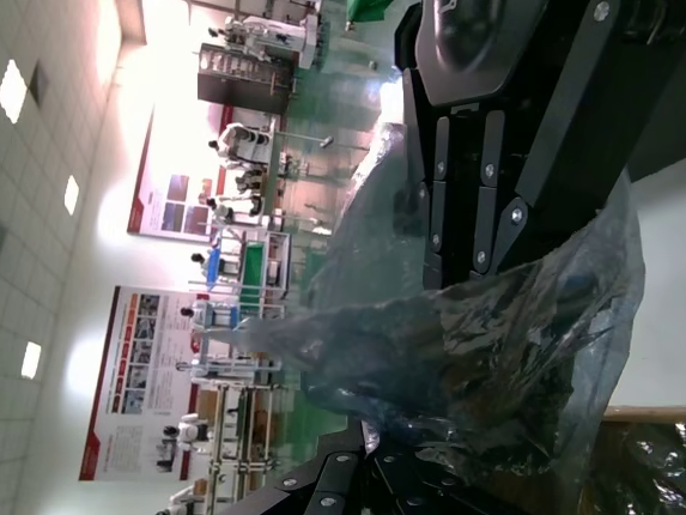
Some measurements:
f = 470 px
From the lens, the bag at pixel (490, 352) is about 0.4ft away.
The distance from the camera to the surface at (363, 371) is 0.4ft.
From where the picture was taken, the surface at (134, 398) is about 19.6ft away.
The 3D distance between the surface at (159, 446) and the bag at pixel (490, 352) comes to 22.0ft.
